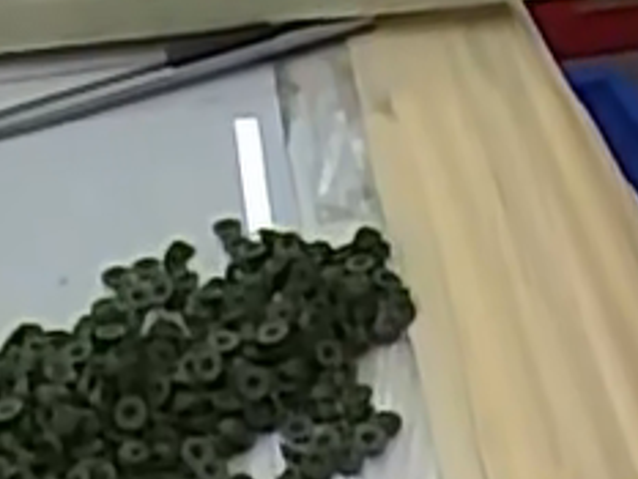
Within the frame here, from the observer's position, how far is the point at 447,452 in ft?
1.180

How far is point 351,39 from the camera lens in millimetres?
507

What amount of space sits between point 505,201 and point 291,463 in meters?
0.099

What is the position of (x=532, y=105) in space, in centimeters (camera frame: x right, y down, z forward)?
(5.8, -3.7, 47.2)

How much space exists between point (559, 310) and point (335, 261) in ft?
0.187

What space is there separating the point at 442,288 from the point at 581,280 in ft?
0.107

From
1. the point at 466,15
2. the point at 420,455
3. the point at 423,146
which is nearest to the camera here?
the point at 420,455

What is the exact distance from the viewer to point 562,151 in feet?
1.482

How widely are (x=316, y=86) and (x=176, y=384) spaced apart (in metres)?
0.138

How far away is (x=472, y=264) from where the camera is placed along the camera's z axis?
0.410m

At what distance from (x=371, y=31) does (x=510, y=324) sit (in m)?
0.146

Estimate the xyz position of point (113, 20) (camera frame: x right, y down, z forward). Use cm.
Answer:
(-6.0, -6.4, 50.8)

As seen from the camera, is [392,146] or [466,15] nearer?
[392,146]

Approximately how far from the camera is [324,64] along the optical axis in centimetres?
49.9

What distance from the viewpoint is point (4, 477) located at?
0.356 meters

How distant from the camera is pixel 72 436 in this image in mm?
364

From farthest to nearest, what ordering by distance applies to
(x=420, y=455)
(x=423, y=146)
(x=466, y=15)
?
(x=466, y=15), (x=423, y=146), (x=420, y=455)

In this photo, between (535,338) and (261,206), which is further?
(261,206)

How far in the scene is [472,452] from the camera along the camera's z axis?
1.166ft

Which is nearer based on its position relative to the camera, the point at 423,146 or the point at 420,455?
the point at 420,455

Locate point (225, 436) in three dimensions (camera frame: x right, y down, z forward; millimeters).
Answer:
(-20, 42, 372)

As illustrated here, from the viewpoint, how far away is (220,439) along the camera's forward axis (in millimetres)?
371

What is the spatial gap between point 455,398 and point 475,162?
3.53 inches
